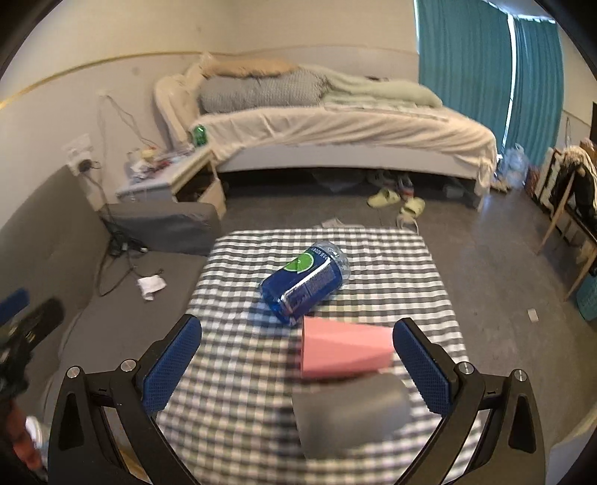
**What depth does the camera see the pink tapered cup at? It may not be in the frame, in which case answer "N/A".**
8.0 inches

**Can the camera see the checked cloth-covered bench right now?**
yes

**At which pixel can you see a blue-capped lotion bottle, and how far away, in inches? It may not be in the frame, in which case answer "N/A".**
N/A

